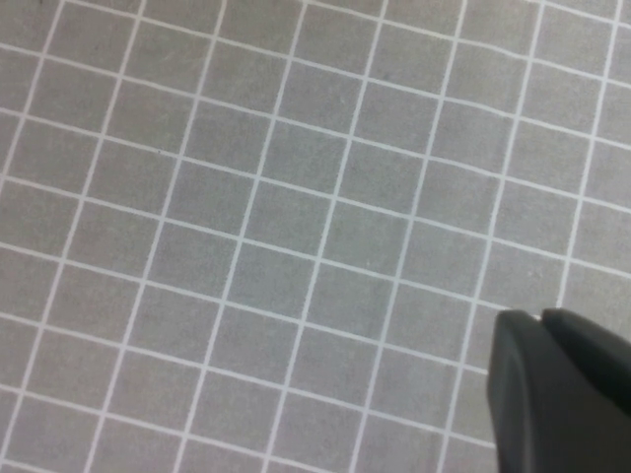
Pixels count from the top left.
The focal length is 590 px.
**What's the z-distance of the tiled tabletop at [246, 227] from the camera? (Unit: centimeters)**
35.5 centimeters

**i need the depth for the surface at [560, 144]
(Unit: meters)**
0.368 meters

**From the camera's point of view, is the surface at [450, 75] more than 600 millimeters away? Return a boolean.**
false

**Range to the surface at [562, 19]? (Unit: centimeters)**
38.0 centimeters

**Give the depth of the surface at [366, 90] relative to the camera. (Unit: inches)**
14.5 inches

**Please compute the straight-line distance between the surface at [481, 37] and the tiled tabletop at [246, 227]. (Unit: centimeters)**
19.0 centimeters

